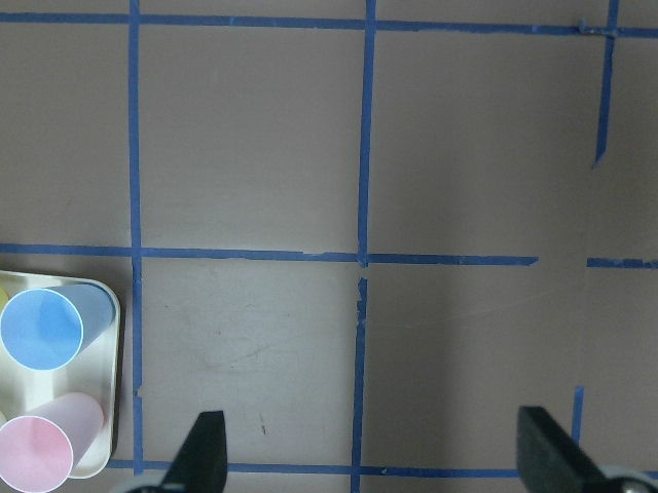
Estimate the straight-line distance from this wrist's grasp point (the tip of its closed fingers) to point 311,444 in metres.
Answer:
0.399

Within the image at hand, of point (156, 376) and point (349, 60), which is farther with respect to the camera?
point (156, 376)

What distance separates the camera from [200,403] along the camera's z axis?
0.520m

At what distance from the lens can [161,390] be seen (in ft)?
1.703

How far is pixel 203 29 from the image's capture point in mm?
481

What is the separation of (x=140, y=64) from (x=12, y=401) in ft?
1.268

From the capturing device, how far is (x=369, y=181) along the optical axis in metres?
0.496

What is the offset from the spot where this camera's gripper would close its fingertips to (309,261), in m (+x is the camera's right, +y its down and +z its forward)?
(-0.036, -0.044, 0.344)

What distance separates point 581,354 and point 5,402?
62.7cm

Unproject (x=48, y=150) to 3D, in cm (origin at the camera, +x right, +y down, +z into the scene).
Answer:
(-29.3, -10.2, 49.3)

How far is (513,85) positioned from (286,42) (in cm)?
23.5

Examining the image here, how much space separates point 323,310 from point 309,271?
45mm

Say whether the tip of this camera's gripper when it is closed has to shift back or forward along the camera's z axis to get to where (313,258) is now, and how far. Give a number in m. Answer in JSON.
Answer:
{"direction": "forward", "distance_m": 0.344}

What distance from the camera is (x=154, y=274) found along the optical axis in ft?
1.661

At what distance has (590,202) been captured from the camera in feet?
1.636

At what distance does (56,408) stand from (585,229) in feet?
1.851

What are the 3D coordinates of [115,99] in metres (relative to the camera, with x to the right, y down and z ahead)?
(-0.221, -0.153, 0.488)

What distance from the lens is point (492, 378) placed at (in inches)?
20.37

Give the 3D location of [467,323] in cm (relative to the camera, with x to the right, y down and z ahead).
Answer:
(14.5, 8.0, 51.1)

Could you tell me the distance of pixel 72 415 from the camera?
0.463 metres

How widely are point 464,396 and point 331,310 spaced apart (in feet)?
0.569

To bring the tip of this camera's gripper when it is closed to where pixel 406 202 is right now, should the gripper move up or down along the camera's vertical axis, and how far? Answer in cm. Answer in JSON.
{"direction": "up", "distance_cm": 10.5}

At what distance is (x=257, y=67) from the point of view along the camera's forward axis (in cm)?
48.5

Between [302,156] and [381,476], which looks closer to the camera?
[302,156]

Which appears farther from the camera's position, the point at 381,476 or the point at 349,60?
the point at 381,476
